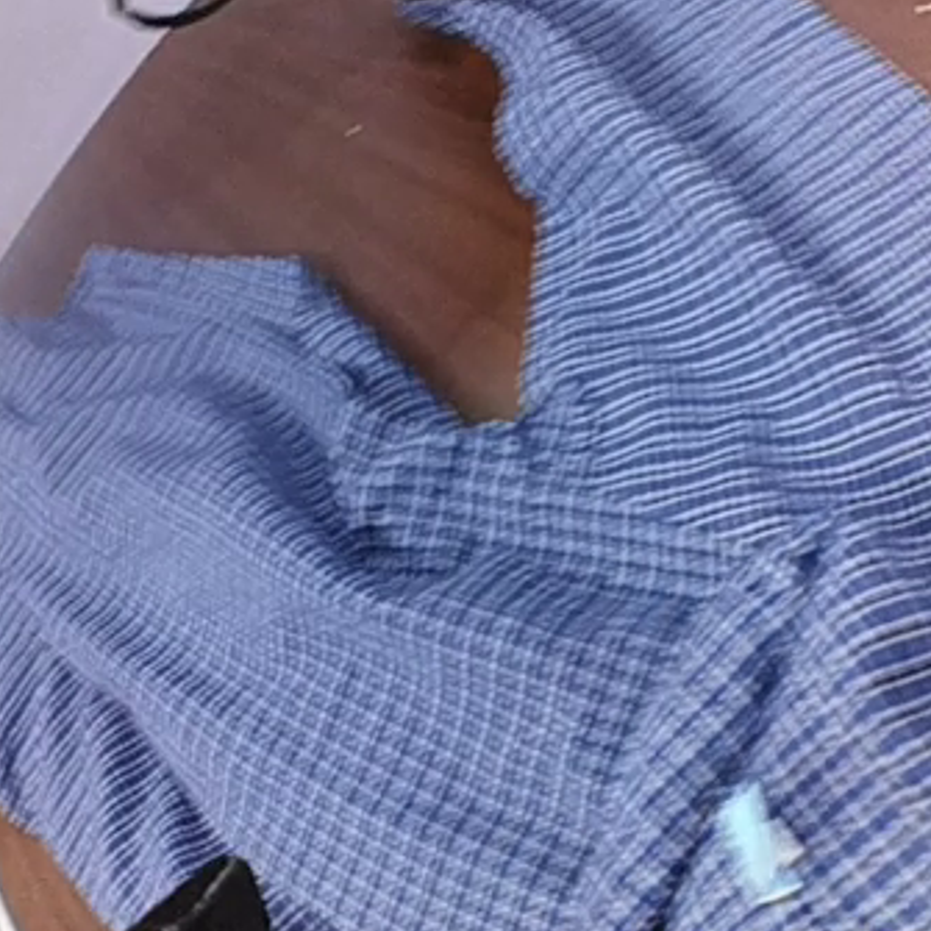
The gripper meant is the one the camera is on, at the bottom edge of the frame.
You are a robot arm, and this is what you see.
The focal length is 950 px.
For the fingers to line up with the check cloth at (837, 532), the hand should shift 5.8 centimetres to the right.
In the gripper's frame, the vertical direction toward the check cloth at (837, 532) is down.
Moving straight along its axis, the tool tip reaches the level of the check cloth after 13.3 centimetres.
